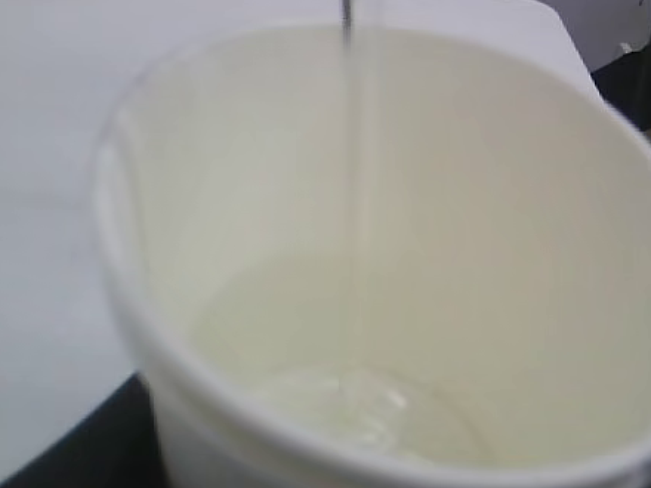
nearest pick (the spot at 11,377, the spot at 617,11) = The spot at 11,377.
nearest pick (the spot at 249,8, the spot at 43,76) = The spot at 43,76.
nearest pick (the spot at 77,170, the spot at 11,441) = The spot at 11,441.
